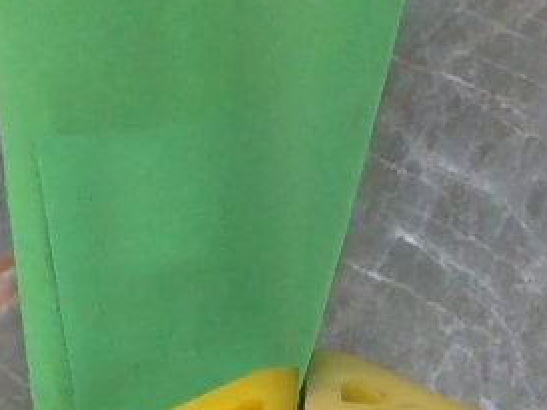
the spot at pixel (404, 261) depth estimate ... 11.6 centimeters
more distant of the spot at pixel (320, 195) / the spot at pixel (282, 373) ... The spot at pixel (320, 195)
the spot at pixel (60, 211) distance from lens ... 11.0 centimeters
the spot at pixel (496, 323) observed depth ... 11.6 centimeters
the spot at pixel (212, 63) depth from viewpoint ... 11.7 centimeters
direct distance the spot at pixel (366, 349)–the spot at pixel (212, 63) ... 4.7 centimeters
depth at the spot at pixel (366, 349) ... 11.2 centimeters
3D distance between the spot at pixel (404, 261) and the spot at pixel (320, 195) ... 1.6 centimeters
